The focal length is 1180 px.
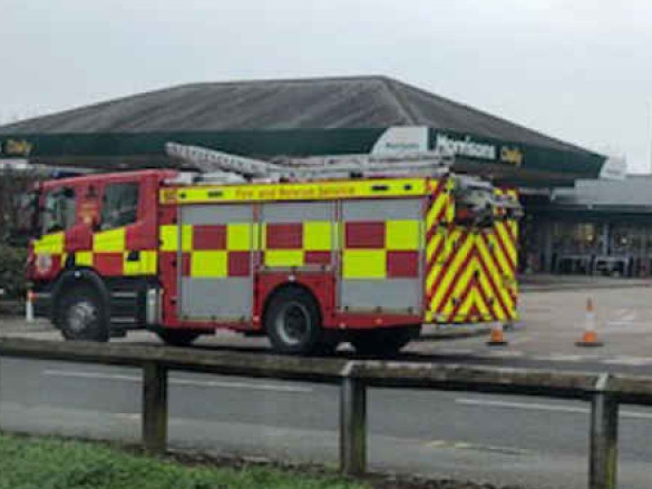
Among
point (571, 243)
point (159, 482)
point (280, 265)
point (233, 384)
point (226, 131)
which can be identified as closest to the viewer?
point (159, 482)

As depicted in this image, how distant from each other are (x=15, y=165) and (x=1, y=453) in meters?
47.9

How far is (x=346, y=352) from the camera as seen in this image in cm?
1786

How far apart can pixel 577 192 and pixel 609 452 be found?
49143mm

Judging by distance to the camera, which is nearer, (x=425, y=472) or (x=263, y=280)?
(x=425, y=472)

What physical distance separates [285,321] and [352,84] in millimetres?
20791

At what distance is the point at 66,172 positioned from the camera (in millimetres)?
29856

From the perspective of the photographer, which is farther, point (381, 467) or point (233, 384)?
point (233, 384)

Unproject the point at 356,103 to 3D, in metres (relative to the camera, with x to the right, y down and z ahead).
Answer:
(0.85, -4.00, 33.44)

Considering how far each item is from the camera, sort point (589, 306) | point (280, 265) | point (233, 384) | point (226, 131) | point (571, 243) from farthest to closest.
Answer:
point (571, 243) → point (226, 131) → point (589, 306) → point (280, 265) → point (233, 384)

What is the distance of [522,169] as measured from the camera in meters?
34.1

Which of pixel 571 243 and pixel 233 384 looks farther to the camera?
pixel 571 243

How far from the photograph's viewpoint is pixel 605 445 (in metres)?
6.42

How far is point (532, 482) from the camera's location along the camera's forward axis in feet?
24.6

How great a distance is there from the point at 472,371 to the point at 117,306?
11373 millimetres

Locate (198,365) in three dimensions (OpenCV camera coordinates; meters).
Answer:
(-0.83, 0.79, 7.84)

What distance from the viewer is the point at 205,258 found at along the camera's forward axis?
17002 millimetres

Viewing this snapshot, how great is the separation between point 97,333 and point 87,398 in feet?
21.1

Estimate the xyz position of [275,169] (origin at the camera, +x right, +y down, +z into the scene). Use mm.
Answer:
(-724, -1084, 17279)

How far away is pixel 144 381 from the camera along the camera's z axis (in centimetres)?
819

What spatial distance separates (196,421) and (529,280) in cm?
3746

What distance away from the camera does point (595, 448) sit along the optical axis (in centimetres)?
645

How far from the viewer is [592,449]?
648 centimetres
